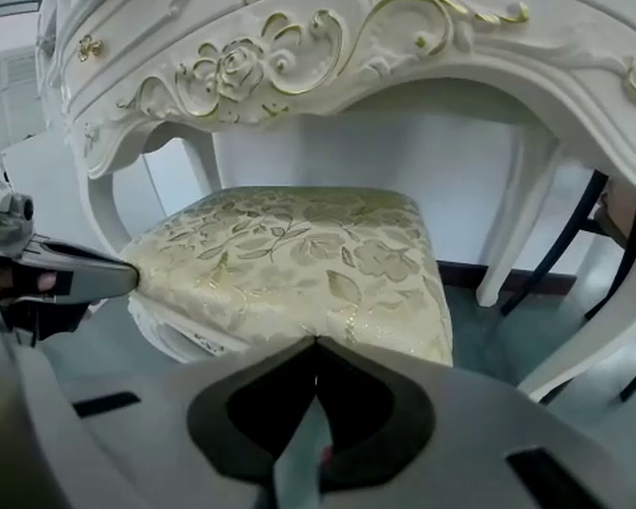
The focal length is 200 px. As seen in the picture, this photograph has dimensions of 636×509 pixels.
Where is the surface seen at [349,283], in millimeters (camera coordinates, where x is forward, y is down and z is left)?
(130, 19, -20)

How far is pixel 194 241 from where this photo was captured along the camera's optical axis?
0.171m

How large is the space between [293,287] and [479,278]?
0.699 metres

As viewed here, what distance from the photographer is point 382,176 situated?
501 millimetres

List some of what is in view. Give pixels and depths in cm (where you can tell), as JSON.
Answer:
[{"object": "black chair leg", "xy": [576, 222]}, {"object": "cushion", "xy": [298, 250], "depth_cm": 15.1}]

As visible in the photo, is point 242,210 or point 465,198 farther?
point 465,198

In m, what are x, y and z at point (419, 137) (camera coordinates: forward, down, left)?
(0.408, -0.279, -0.248)

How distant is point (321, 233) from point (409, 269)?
0.073 meters

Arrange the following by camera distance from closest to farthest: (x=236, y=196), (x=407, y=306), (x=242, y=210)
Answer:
1. (x=407, y=306)
2. (x=242, y=210)
3. (x=236, y=196)

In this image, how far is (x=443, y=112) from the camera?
35.1 centimetres

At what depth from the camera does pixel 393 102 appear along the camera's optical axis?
37.5cm

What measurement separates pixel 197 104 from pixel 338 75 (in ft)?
0.347

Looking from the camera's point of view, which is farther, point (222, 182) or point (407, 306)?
point (222, 182)

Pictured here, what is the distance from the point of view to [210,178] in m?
0.568

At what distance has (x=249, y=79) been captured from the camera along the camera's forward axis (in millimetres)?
92

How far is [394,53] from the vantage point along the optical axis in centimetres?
6.7

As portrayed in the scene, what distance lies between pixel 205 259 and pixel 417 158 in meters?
0.511

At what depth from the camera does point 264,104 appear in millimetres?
101
